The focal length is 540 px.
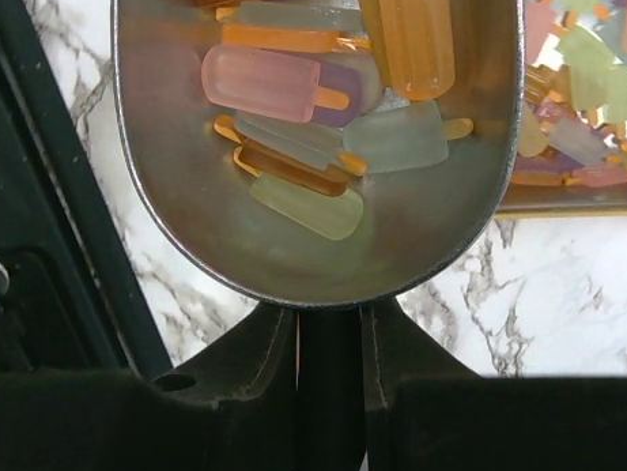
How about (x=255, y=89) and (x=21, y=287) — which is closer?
(x=255, y=89)

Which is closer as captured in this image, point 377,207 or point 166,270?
point 377,207

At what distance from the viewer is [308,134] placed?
0.402ft

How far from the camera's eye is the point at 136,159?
10.9 cm

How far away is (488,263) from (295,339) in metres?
0.216

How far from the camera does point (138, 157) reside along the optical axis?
10.9cm

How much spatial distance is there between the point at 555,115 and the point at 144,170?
0.204 meters

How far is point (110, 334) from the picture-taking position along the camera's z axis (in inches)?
13.12

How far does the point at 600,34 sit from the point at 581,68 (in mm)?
17

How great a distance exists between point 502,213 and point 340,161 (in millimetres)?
134

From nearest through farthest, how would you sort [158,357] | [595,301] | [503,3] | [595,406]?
1. [595,406]
2. [503,3]
3. [595,301]
4. [158,357]

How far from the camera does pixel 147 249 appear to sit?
0.303 m

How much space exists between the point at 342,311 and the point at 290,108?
4.8cm

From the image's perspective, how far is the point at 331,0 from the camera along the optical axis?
0.391 ft

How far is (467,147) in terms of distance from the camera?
0.106 m

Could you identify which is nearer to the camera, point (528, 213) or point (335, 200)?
point (335, 200)

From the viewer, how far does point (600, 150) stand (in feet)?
0.816

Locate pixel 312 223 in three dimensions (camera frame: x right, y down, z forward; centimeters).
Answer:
(0.0, -0.3, 12.2)

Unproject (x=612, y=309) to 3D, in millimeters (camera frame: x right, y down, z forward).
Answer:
(177, 44, 303)

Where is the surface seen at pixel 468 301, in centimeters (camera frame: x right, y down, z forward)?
(9.0, 3.8, 30.6)

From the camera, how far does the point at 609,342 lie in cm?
31.3

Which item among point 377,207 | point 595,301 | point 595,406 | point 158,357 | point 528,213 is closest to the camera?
point 595,406
